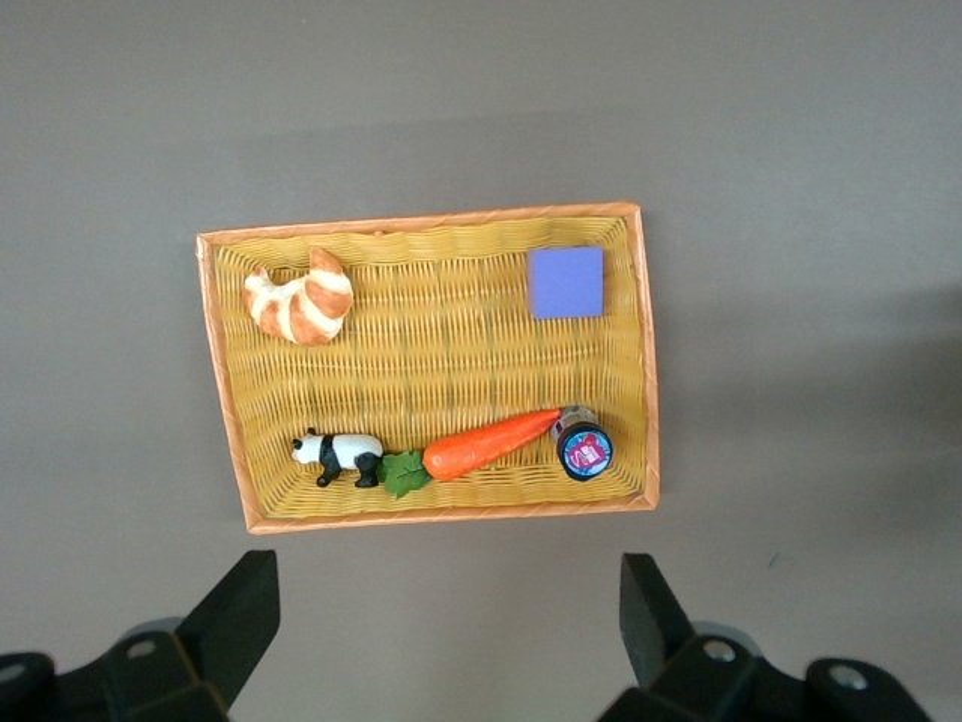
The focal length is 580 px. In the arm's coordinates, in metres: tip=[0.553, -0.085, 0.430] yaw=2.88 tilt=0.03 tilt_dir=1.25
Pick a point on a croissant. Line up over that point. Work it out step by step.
Croissant: at (302, 312)
Where the gripper would land: (477, 377)
Error right in the picture ≈ -0.157 m
Error up in the picture ≈ 0.070 m
Picture right, in the arm's axes = (cos(yaw), sin(yaw)) = (cos(2.88), sin(2.88)) = (-0.966, 0.259)
Picture up, in the arm's axes = (-sin(yaw), cos(yaw)) = (-0.259, -0.966)
Move = error right × picture right + error up × picture up = -0.157 × (-0.966, 0.259) + 0.070 × (-0.259, -0.966) = (0.134, -0.108) m
Goal = tip + move = (0.553, -0.085) + (0.134, -0.108) = (0.687, -0.193) m
Distance to move = √(0.134² + (-0.108)²) = 0.172 m
Lined up to begin with (within 0.02 m)? 0.172 ≥ 0.02, so no
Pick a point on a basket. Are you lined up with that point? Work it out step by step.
Basket: at (439, 354)
Where the gripper would land: (477, 377)
Error right in the picture ≈ -0.037 m
Error up in the picture ≈ 0.023 m
Picture right, in the arm's axes = (cos(yaw), sin(yaw)) = (cos(2.88), sin(2.88)) = (-0.966, 0.259)
Picture up, in the arm's axes = (-sin(yaw), cos(yaw)) = (-0.259, -0.966)
Move = error right × picture right + error up × picture up = -0.037 × (-0.966, 0.259) + 0.023 × (-0.259, -0.966) = (0.030, -0.032) m
Goal = tip + move = (0.553, -0.085) + (0.030, -0.032) = (0.583, -0.117) m
Distance to move = √(0.030² + (-0.032)²) = 0.044 m
Lined up (within 0.02 m)? 0.044 ≥ 0.02, so no
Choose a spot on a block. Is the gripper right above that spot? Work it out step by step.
Block: at (565, 277)
Where the gripper would land: (477, 377)
Error right in the picture ≈ 0.081 m
Error up in the picture ≈ 0.096 m
Picture right, in the arm's axes = (cos(yaw), sin(yaw)) = (cos(2.88), sin(2.88)) = (-0.966, 0.259)
Picture up, in the arm's axes = (-sin(yaw), cos(yaw)) = (-0.259, -0.966)
Move = error right × picture right + error up × picture up = 0.081 × (-0.966, 0.259) + 0.096 × (-0.259, -0.966) = (-0.103, -0.072) m
Goal = tip + move = (0.553, -0.085) + (-0.103, -0.072) = (0.450, -0.157) m
Distance to move = √((-0.103)² + (-0.072)²) = 0.126 m
Lined up (within 0.02 m)? 0.126 ≥ 0.02, so no
